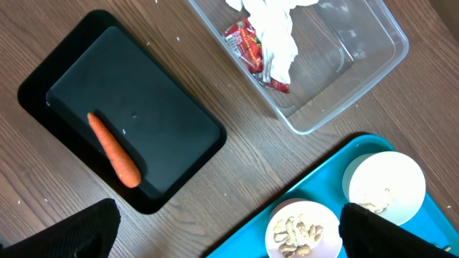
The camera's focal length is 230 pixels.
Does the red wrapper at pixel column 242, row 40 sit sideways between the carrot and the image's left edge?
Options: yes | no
no
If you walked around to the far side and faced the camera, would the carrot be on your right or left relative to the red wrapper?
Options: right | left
right
